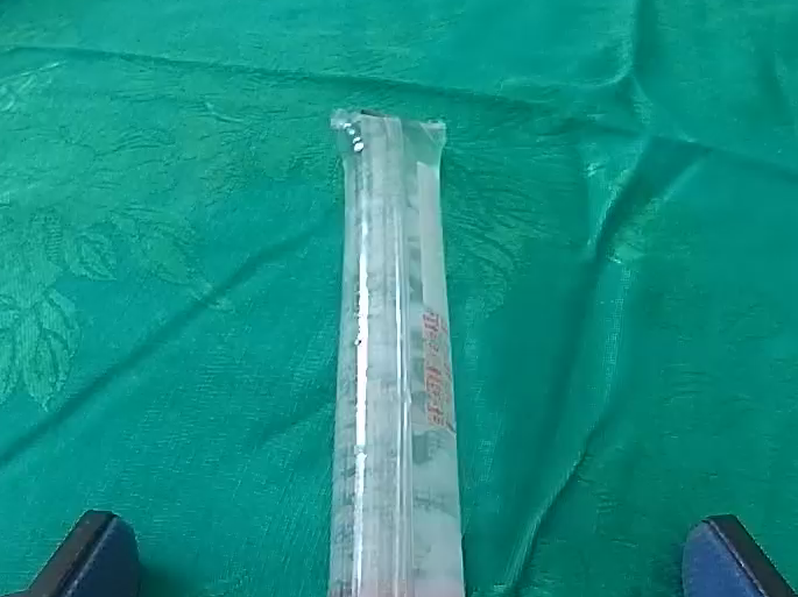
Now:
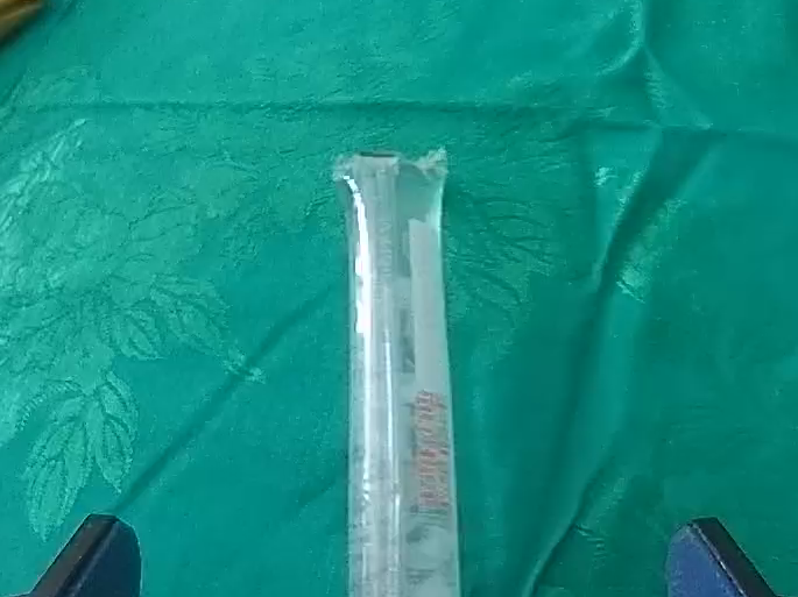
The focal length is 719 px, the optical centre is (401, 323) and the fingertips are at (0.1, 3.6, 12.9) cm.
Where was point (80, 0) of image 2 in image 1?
out of view
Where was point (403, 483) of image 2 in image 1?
[407, 407]
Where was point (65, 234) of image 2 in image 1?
[22, 158]
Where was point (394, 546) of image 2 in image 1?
[397, 471]
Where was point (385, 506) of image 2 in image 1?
[387, 430]
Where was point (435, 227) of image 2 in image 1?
[436, 179]
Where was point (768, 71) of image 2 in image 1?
[743, 110]
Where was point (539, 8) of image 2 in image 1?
[532, 32]
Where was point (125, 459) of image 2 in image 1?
[58, 376]
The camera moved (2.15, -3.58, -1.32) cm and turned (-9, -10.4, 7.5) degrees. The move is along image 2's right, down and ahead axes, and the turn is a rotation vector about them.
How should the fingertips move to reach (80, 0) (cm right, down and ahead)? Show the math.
Match in image 1: out of view, so can't triangulate
Depth ≈ 27.2 cm
Right of the camera ≈ -14.1 cm
Down from the camera ≈ -14.3 cm
Offset = (right, down, depth) − fingertips = (-14.1, -14.3, 27.2) − (0.1, 3.6, 12.9) = (-14.2, -17.9, 14.3) cm
Between the fingers? no
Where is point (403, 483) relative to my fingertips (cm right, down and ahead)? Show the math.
Match in image 1: (407, 407)
Lens distortion: small
Corrected for the turn = (407, 407) rotated by (9, 10.4, -7.5) degrees = (542, 284)
Shift in y = 284 − 483 = -199 px
Pixels from centre = 284 − 323 = -39 px
Depth = (focal length × move down − pixels from centre × move ahead) / shift = (719 × (-3.58) − (-39) × (-1.32)) / (-199) = (-2574.02 − 51.48) / (-199) = -2625.5 / (-199) = 13.2 cm
Right of the camera = (x − centre x) × depth / focal length = (403 − 401) × 13.2 / 719 = 0.0 cm
Down from the camera = (y − centre y) × depth / focal length = (483 − 323) × 13.2 / 719 = 2.9 cm
Offset = (right, down, depth) − fingertips = (0.0, 2.9, 13.2) − (0.1, 3.6, 12.9) = (-0.1, -0.7, 0.3) cm
Between the fingers? yes
